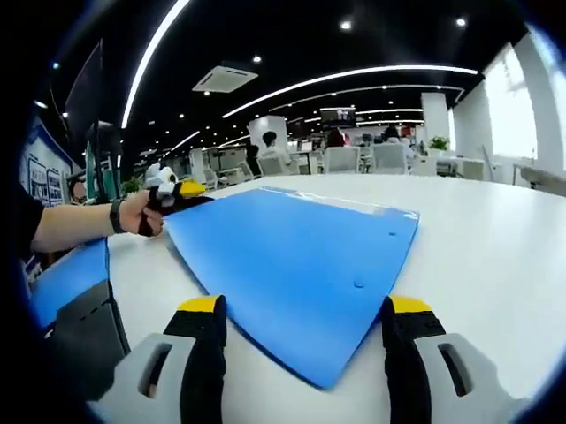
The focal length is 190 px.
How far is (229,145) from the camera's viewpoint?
5151mm

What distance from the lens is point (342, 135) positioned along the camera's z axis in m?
2.410

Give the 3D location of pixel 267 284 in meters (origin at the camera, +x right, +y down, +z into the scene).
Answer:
(-0.025, 0.050, 0.125)

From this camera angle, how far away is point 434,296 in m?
0.110

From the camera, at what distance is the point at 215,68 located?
6.705ft

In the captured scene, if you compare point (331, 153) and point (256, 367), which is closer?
point (256, 367)

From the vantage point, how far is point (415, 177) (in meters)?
0.576

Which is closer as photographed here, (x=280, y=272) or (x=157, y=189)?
(x=280, y=272)

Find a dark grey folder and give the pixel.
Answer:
(80, 344)

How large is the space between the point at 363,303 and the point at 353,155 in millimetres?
2323

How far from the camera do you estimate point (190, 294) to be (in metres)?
0.146

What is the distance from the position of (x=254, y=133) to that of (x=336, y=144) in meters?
3.614

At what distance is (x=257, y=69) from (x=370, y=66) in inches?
88.22

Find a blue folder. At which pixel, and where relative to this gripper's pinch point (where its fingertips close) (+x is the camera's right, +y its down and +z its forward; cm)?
(292, 265), offset (-1.9, -1.6, 1.6)

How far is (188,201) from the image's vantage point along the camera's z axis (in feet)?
1.070

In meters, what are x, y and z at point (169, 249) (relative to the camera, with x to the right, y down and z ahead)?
(-0.216, 0.056, 0.244)

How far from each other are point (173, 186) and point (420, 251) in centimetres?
40.5

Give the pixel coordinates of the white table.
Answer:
(495, 257)

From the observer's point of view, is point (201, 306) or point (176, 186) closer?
point (201, 306)

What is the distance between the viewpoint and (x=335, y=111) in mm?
2744
